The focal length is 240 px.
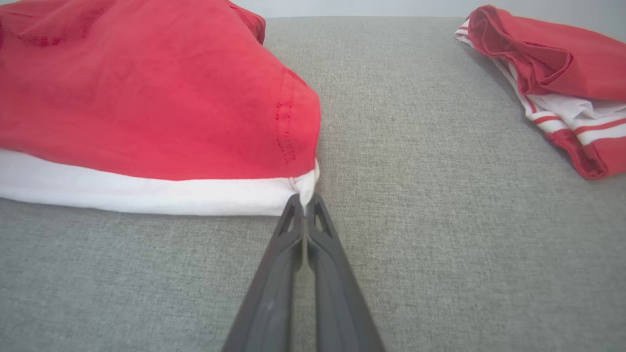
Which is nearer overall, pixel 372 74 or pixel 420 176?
pixel 420 176

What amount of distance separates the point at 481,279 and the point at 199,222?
0.14 meters

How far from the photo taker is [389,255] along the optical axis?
0.365ft

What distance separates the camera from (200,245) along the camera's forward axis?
118 millimetres

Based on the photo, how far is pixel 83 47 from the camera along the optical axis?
0.562 ft

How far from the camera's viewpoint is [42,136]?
0.15 m

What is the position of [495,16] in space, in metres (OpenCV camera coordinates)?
(0.148, -0.144, 0.186)

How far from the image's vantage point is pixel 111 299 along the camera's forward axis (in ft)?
0.35

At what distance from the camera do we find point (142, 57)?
5.88 inches

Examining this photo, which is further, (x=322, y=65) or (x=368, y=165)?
(x=322, y=65)

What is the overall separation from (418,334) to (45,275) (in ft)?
0.58

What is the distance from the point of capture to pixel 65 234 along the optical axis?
0.12 metres

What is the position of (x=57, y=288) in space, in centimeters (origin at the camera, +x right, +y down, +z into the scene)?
(-12.3, 4.5, 11.0)

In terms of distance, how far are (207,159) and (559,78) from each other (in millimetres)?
225

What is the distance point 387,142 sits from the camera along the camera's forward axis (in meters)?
0.15

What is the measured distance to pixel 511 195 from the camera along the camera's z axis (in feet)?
0.41

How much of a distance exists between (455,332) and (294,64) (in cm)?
21.6

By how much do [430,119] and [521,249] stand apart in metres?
0.10

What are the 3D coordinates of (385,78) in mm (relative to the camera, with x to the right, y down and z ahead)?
(57, -93, 191)

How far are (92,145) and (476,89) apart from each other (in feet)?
0.89
